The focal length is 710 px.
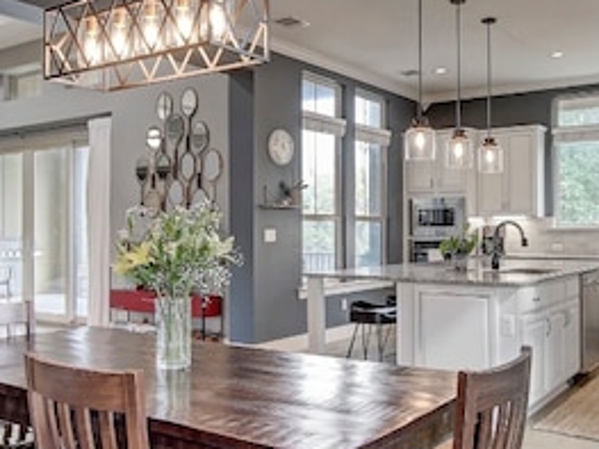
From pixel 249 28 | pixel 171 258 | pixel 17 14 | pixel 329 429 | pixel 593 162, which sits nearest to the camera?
pixel 329 429

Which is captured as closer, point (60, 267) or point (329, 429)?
point (329, 429)

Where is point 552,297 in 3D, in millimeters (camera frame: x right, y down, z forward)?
(1684, 489, 4688)

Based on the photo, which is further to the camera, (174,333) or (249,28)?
(249,28)

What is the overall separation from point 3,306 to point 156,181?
12.8ft

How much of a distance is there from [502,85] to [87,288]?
519cm

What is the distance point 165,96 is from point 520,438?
18.2 feet

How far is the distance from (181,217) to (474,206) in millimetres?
6544

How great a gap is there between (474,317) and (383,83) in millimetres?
4685

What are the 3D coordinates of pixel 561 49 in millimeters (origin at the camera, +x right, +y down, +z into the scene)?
(2474, -1648, 6699)

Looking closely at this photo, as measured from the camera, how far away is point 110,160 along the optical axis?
7136 mm

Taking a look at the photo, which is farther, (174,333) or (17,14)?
(17,14)

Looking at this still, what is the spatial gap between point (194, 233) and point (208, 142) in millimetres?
4260

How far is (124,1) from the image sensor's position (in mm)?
2517

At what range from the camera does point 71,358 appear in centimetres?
245

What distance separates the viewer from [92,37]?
269 cm

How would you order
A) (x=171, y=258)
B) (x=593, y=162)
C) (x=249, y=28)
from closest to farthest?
(x=171, y=258) → (x=249, y=28) → (x=593, y=162)

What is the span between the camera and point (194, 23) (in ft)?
7.74

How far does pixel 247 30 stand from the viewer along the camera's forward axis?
5.92 meters

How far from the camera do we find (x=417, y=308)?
4454 mm

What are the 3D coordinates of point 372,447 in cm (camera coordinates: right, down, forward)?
(16, 49, 155)

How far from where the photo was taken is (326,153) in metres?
7.63

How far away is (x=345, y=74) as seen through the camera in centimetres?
765
